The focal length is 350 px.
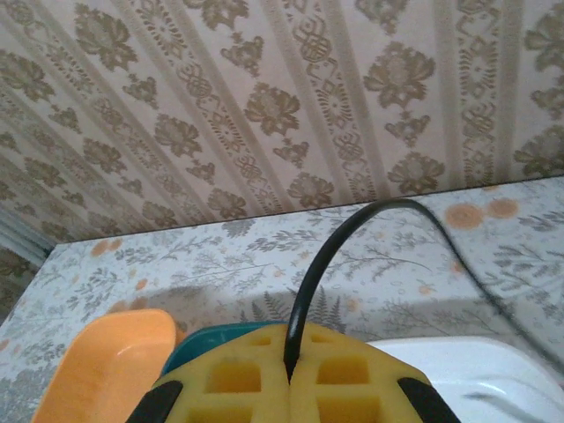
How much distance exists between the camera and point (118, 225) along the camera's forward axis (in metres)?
0.65

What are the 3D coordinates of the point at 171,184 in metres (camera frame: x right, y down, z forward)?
(-0.175, -0.041, 0.532)

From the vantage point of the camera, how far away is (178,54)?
36.4 cm

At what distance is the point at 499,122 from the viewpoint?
0.36 m

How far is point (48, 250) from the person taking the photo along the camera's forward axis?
0.76 meters

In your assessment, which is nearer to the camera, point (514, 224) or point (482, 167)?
point (514, 224)

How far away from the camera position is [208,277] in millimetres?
488

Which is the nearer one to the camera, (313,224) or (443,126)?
(443,126)

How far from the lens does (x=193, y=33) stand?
34.3 cm

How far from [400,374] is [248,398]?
2.9cm

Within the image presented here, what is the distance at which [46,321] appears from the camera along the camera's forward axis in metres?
0.57

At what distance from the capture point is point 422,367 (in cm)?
28.6

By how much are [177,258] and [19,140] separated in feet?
0.97

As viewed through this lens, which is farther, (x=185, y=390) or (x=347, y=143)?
(x=347, y=143)

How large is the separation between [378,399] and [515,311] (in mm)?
325

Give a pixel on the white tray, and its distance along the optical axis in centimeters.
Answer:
[480, 370], 27.1 centimeters

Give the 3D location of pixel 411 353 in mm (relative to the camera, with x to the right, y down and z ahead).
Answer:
(102, 114, 274)

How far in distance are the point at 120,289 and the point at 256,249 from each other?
24.0 centimetres

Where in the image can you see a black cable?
(348, 225)
